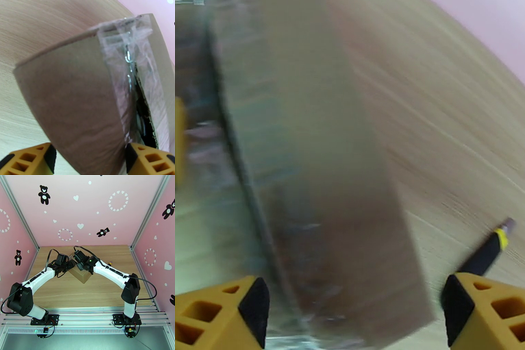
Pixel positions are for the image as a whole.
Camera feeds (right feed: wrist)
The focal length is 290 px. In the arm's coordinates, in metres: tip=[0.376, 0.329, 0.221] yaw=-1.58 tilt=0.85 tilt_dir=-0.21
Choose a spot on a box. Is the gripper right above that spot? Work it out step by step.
Box: pixel (301, 160)
Spot straight below the gripper: (339, 280)
Gap right in the image: about -0.018 m
Gap up in the image: about 0.054 m
Image right, in the arm's axes = (cos(yaw), sin(yaw)) = (cos(-1.58), sin(-1.58)) = (-0.009, -1.000)
Image up, in the arm's axes = (-sin(yaw), cos(yaw)) = (1.000, -0.009)
Move = gap right * image right + gap up * image up = -0.018 * (-0.009, -1.000) + 0.054 * (1.000, -0.009) = (0.054, 0.018) m
Goal = tip + move = (0.376, 0.329) + (0.054, 0.018) = (0.430, 0.347) m
Distance to move = sqrt(0.054^2 + 0.018^2) = 0.057 m
Lined up (within 0.02 m)? 0.057 >= 0.02, so no
